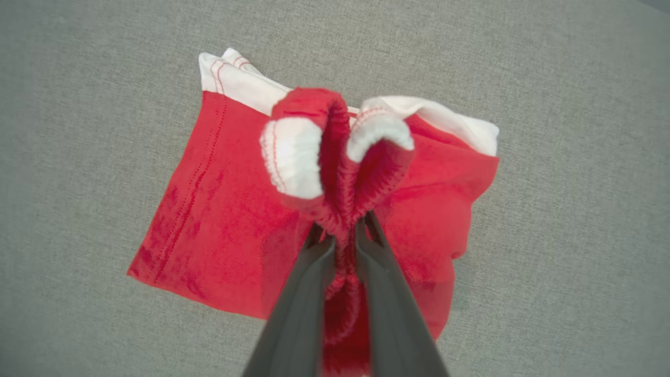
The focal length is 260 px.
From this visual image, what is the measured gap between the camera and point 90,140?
7.34 inches

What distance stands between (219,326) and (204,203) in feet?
0.320

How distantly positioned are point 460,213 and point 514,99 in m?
0.102

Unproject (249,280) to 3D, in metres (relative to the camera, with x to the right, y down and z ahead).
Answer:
(-0.059, 0.065, 0.178)

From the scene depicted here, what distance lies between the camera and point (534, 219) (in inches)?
7.44

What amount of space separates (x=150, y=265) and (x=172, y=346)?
0.076 meters

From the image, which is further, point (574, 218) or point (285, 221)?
point (574, 218)

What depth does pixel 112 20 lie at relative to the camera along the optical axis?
184 millimetres

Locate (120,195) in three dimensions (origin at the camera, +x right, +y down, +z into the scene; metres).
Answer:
(-0.160, 0.005, 0.188)

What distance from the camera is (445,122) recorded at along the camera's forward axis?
0.157 m

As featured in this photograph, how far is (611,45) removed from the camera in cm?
19.4

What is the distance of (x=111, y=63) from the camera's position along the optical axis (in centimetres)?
18.4

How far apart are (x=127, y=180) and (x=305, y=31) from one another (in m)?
0.171

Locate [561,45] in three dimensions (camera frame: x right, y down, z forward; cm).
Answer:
(17.6, -11.0, 19.2)

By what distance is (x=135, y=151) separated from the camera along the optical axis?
18.6 centimetres

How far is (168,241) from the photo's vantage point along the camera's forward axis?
175 millimetres

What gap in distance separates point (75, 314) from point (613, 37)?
49.6cm

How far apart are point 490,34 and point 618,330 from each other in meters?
0.257

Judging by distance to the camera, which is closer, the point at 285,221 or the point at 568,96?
the point at 285,221

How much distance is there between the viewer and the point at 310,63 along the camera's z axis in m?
0.184
